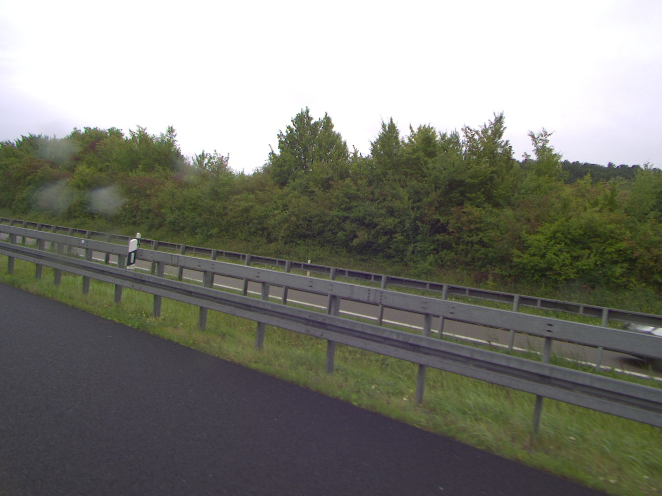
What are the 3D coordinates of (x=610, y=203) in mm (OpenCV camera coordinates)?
(13870, -2106, 19652)

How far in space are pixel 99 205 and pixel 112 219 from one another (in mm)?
1859

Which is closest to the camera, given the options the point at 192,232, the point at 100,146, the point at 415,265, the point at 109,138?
the point at 415,265

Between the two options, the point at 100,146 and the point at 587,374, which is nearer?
the point at 587,374

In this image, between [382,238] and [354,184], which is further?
[354,184]

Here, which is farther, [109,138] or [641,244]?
[109,138]

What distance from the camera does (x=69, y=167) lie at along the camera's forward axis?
54.0 m

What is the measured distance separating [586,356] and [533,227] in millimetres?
15603

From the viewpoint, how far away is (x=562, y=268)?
63.1 feet

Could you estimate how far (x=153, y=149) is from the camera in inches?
1880

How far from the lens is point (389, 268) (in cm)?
2337

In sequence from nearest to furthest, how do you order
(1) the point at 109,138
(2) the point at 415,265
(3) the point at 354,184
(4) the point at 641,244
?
1. (4) the point at 641,244
2. (2) the point at 415,265
3. (3) the point at 354,184
4. (1) the point at 109,138

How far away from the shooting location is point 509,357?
6.95 meters

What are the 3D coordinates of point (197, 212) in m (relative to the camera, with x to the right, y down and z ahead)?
(-11.02, -2.83, 34.62)

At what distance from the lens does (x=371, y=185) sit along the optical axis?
2629 centimetres

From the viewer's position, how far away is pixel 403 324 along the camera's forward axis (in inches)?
381

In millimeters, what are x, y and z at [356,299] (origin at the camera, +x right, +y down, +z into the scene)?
(323, 632, 5219)

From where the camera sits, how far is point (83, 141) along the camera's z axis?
61.8 m

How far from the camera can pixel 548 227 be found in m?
19.6

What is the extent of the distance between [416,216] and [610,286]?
10.2 metres

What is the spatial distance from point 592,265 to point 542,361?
45.9 ft

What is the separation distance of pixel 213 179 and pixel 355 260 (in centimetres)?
1483

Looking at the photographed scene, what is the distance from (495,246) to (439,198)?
4.92m
